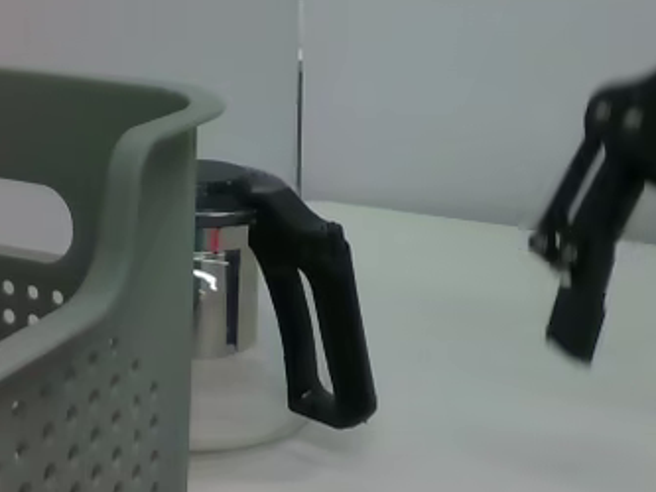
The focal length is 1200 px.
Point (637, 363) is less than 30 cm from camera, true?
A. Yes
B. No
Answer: B.
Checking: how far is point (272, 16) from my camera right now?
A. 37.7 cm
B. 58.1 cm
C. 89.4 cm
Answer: C.
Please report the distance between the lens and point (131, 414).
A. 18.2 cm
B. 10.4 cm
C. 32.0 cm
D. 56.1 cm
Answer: C.
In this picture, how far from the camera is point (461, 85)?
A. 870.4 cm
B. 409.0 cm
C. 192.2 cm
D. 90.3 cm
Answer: D.
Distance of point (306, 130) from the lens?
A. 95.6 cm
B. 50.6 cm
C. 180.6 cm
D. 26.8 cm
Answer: A.
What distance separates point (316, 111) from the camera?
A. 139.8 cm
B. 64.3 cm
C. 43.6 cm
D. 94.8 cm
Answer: D.
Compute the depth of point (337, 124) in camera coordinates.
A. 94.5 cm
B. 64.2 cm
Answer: A.
